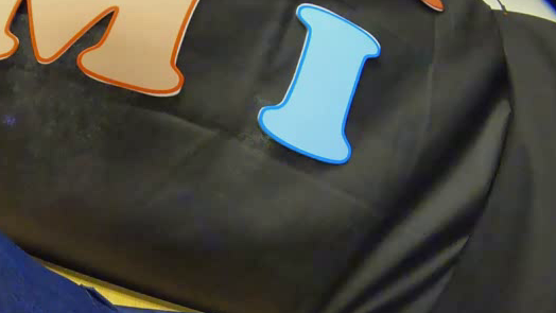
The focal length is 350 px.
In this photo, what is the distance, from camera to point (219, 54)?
47.6 centimetres

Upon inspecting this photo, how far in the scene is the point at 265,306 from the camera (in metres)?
0.506

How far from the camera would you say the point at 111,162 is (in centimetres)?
41.9

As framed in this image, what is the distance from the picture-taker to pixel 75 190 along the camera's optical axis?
0.402 metres

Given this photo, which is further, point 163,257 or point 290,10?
point 290,10

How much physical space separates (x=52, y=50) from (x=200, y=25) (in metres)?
0.210

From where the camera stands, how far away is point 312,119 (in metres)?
0.524

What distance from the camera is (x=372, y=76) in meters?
0.576

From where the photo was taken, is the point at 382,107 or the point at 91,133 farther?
the point at 382,107

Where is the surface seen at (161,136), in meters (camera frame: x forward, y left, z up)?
(0.443, 0.153, 0.034)

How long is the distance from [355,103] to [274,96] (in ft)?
0.475

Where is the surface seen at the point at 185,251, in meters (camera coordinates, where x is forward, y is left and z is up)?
(0.455, 0.131, -0.155)

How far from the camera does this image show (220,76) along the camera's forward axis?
18.70 inches

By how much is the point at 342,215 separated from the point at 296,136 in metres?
0.158

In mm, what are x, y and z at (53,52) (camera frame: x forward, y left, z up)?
(382, 279, 187)

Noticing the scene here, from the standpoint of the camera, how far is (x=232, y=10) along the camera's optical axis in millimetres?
487

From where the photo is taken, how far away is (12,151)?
14.49 inches

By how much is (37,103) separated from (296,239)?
441 millimetres

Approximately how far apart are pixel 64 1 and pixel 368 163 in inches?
20.82

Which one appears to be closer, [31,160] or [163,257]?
[31,160]

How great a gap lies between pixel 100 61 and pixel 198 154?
0.203 m
